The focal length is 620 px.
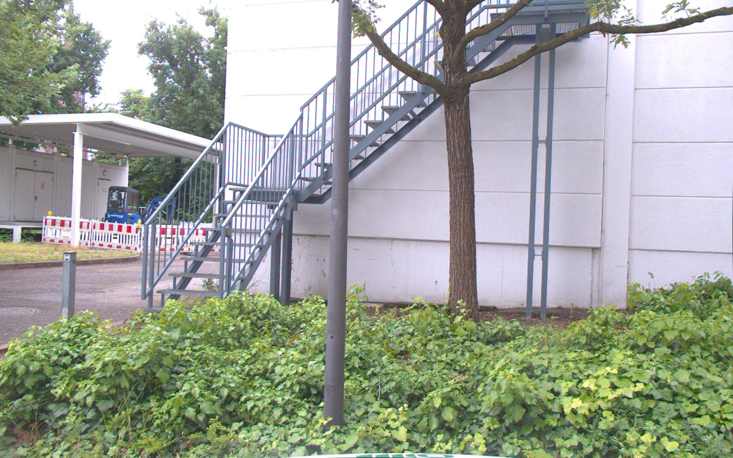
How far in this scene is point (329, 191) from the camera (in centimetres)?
1029

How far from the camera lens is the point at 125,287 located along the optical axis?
12950 millimetres

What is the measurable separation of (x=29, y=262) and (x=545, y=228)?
13.6m

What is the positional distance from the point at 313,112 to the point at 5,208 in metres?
21.3

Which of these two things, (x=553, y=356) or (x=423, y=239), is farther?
(x=423, y=239)

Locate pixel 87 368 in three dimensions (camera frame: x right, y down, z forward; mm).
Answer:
(-1874, 896, 4052)

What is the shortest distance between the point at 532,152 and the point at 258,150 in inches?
180

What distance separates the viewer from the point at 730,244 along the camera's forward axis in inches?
346

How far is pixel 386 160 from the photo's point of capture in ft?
32.9

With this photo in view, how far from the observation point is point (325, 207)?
10334 mm

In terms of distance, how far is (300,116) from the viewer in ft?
34.4

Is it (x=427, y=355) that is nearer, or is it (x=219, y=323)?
(x=427, y=355)

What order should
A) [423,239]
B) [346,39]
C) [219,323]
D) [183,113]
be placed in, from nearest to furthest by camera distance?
[346,39], [219,323], [423,239], [183,113]

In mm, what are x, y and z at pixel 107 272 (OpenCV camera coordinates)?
(-6892, 1170, 16032)

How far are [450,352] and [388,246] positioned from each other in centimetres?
544

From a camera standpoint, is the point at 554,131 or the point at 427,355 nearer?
the point at 427,355

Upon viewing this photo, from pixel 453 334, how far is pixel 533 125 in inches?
201

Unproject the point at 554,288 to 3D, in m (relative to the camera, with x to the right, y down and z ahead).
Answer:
(2.75, 0.90, 9.29)

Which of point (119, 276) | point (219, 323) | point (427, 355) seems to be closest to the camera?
point (427, 355)

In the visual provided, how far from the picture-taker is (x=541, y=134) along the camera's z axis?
9.34 metres

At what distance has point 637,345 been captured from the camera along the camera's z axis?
428 cm

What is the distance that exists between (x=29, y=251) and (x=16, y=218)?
26.8ft

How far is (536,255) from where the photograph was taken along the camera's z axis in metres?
8.62
